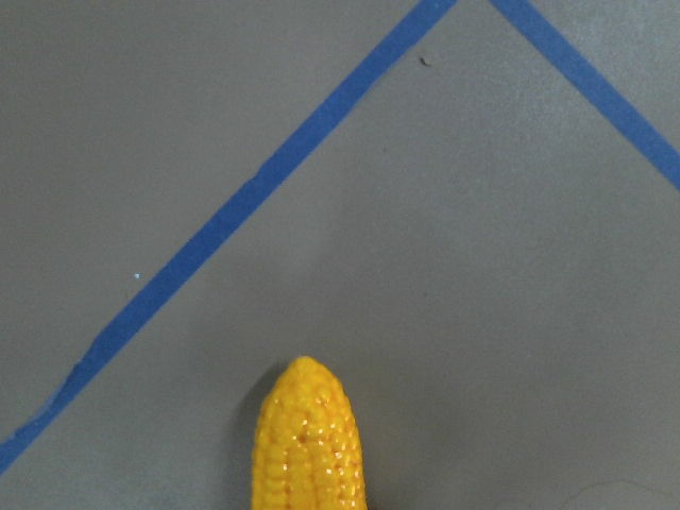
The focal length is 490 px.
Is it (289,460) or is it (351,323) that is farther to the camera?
(351,323)

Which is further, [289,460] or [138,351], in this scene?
[138,351]

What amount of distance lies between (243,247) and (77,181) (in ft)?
0.219

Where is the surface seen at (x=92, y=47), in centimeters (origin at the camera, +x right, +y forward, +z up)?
(-9.1, 18.0, 7.6)

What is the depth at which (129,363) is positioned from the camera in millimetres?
189

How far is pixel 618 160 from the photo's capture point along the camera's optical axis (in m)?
0.188

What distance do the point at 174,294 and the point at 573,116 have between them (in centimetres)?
16.6

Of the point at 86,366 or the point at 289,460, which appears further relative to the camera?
the point at 86,366

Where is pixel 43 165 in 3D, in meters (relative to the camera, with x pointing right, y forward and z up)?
(-0.111, 0.183, 0.033)

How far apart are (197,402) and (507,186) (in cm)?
14.6

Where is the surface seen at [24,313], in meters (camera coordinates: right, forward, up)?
(-0.120, 0.187, -0.023)

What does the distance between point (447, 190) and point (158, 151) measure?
0.110 metres

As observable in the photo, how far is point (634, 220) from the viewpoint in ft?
0.622

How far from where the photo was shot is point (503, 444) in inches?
7.67

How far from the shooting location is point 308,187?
18.6 centimetres

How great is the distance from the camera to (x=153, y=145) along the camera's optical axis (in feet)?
0.601

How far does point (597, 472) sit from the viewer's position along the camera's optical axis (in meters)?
0.197

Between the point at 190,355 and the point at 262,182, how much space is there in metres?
0.072

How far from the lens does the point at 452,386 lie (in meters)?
0.193

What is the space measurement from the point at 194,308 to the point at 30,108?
9.6cm

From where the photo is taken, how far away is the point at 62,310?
18.7cm
